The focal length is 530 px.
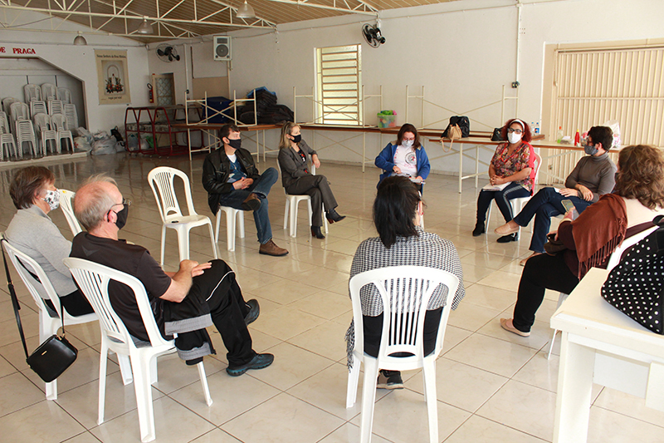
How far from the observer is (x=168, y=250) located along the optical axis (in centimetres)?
490

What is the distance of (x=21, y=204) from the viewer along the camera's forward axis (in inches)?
102

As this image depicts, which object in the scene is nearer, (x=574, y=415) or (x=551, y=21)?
(x=574, y=415)

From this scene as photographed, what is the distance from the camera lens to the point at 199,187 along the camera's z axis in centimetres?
809

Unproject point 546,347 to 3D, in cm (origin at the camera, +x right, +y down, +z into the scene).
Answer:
(116, 68, 284)

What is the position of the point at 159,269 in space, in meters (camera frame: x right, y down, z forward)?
(-0.69, 0.19, 2.10)

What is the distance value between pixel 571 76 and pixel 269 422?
7.21 metres

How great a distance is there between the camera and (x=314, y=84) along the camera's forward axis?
10383 millimetres

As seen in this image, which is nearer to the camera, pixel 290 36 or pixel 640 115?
pixel 640 115

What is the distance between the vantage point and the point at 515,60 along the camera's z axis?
7617 millimetres

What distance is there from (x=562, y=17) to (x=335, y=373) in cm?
644

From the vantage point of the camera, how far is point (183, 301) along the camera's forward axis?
2.20 meters

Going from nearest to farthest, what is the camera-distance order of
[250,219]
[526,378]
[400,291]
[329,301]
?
[400,291]
[526,378]
[329,301]
[250,219]

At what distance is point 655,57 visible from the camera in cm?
693

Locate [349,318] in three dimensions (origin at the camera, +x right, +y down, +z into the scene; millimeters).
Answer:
(110, 600, 3258)

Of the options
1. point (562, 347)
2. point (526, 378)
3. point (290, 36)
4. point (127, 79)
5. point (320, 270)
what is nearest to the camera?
point (562, 347)

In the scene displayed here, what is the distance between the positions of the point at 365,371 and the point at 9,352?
2133 millimetres

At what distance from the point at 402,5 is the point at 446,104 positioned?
1.80 metres

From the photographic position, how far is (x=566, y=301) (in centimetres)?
129

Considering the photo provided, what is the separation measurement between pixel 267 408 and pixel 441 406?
2.53 feet

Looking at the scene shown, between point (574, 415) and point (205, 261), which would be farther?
point (205, 261)

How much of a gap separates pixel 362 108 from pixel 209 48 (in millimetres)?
4819

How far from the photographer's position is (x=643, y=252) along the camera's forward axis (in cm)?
120
